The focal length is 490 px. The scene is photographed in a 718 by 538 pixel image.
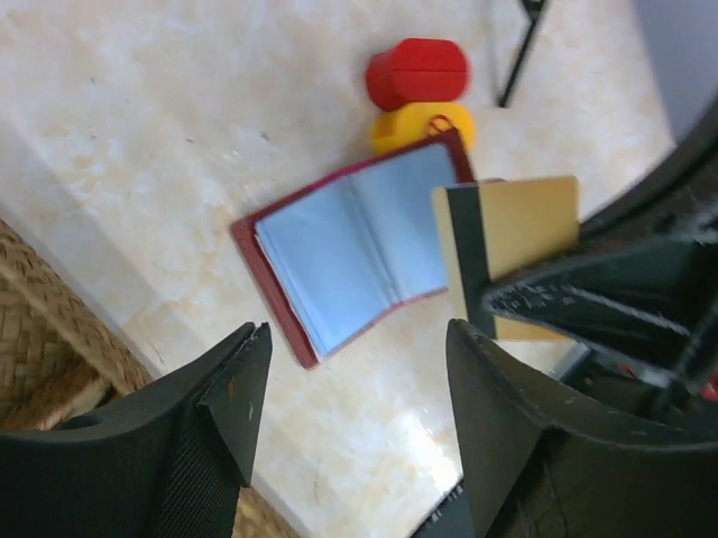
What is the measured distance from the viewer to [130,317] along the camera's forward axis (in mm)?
262

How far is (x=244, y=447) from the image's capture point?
4.51 inches

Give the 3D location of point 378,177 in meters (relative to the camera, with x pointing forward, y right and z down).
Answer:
(0.302, 0.012, -0.057)

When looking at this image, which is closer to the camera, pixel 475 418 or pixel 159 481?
pixel 159 481

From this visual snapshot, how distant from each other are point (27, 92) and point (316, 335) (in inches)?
7.84

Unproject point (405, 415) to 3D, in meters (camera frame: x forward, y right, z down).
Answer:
(0.359, 0.034, 0.108)

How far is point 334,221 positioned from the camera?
305 millimetres

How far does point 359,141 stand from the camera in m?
0.321

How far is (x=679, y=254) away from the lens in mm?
168

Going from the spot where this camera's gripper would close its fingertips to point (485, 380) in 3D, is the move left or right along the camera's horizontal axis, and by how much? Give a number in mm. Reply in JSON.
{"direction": "right", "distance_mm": 28}

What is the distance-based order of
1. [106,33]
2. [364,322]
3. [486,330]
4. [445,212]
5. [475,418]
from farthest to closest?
[364,322] > [106,33] > [486,330] > [445,212] > [475,418]

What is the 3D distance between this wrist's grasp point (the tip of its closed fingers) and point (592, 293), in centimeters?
10.1

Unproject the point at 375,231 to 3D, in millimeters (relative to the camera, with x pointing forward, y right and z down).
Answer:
(316, 10, -24)

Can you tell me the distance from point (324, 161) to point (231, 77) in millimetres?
74

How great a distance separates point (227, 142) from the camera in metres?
0.279

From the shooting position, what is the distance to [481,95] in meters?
0.367

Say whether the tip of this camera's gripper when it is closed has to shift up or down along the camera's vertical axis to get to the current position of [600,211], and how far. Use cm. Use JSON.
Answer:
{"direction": "up", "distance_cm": 4.2}

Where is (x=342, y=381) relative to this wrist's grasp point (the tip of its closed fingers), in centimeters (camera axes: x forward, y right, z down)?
(18.2, -1.0, 5.8)

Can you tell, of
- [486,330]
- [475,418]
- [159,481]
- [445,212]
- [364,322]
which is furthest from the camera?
[364,322]

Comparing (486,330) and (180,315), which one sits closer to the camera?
(486,330)

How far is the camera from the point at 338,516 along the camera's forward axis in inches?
13.32

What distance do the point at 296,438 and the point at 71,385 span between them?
148 millimetres

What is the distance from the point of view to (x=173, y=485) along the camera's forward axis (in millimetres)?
72

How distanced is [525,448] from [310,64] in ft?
0.904

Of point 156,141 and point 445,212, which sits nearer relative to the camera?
point 445,212

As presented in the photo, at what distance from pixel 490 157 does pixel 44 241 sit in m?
0.303

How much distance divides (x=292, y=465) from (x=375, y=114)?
0.239 metres
